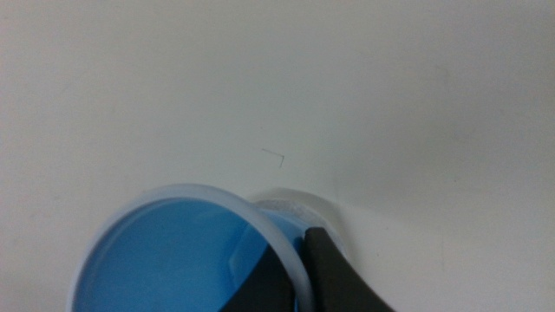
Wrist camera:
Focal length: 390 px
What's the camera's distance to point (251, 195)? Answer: 22.4 centimeters
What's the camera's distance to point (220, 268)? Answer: 17.3 centimeters
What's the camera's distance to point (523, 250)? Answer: 20.1 centimeters
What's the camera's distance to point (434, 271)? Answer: 20.5 centimeters
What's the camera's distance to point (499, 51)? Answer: 21.7 centimeters
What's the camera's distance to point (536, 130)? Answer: 20.9 centimeters
